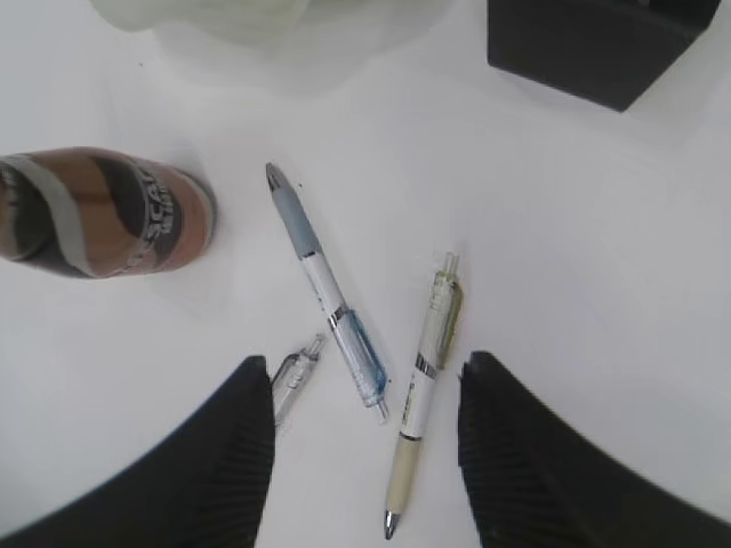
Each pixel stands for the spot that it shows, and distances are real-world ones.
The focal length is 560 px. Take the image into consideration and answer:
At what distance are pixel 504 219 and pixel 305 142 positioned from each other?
0.375ft

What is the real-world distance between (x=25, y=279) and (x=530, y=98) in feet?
1.02

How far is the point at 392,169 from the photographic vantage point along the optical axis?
11.67 inches

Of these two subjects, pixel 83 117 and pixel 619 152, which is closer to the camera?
pixel 619 152

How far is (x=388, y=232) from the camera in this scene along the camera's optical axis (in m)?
0.30

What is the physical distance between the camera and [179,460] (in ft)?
0.26

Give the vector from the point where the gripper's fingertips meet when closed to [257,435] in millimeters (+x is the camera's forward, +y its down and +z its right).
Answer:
(-18, 8, -19)

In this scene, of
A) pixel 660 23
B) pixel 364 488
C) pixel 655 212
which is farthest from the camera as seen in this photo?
pixel 364 488

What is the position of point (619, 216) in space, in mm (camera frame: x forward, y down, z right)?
(273, -17, 122)

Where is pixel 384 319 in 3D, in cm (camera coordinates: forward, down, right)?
(29.6, 3.5, 0.9)

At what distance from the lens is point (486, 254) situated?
28.6 centimetres

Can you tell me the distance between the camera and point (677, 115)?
10.60 inches

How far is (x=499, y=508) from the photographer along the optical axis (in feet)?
0.30

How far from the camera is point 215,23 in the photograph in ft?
0.90

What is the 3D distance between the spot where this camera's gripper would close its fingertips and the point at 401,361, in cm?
17.7

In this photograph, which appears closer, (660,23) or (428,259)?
(660,23)

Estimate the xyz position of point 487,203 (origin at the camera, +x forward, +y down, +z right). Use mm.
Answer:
(286, -25, 61)

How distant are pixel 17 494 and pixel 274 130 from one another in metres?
0.28

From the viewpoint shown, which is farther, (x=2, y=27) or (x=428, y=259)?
(x=2, y=27)

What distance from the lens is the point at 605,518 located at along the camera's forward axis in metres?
0.06

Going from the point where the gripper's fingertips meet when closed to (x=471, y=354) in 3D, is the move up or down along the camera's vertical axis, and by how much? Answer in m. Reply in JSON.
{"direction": "down", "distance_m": 0.027}

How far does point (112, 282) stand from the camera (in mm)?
332

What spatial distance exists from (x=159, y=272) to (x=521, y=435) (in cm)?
25.4

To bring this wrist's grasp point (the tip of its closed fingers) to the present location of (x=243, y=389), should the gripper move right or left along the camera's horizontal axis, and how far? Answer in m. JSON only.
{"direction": "left", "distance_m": 0.021}

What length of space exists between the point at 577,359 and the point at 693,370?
52mm

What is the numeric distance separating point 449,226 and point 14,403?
0.29m

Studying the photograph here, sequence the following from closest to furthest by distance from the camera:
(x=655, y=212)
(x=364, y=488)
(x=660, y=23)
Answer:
(x=660, y=23) < (x=655, y=212) < (x=364, y=488)
